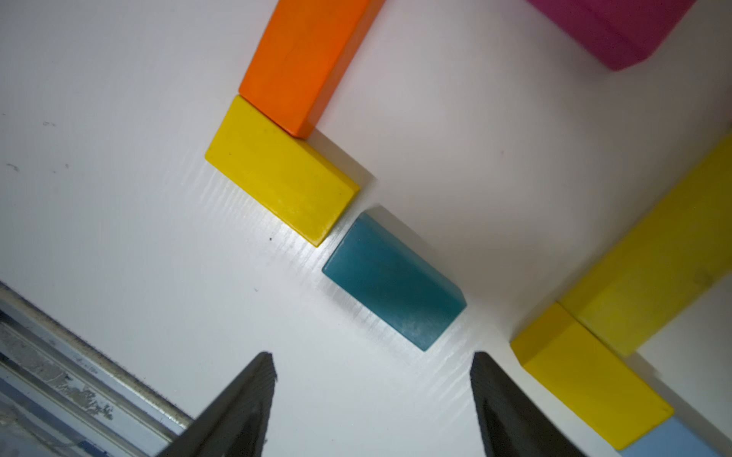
* **the spot at pixel (355,253) camera range:** 11.0 centimetres
* **the spot at pixel (413,392) to the spot at pixel (355,253) dist:** 8.3 centimetres
* **the spot at pixel (607,328) depth (from camera):** 10.7 centimetres
* **depth to the spot at pixel (296,101):** 10.2 centimetres
* **range the spot at pixel (629,48) to the spot at pixel (296,101):** 11.8 centimetres
